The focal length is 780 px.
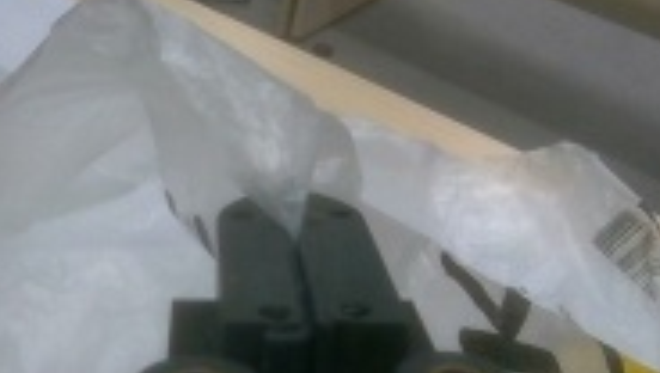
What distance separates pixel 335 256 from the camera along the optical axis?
0.096 m

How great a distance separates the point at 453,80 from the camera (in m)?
1.981

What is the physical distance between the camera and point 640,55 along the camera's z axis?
7.563ft

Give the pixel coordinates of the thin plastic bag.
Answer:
[173, 112]

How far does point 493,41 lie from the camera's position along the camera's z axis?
219.8 cm

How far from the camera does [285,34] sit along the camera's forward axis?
192.1cm

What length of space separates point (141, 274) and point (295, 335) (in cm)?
25.3

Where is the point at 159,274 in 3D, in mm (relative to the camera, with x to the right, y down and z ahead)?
(-72, 37, 323)

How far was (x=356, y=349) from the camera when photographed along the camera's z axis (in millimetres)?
80

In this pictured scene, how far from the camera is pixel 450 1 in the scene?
2.329 m

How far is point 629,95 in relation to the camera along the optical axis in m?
2.118

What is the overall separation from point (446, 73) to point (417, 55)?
9.0 centimetres

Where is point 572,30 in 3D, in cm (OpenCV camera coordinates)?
(67.6, -44.3, 235.4)
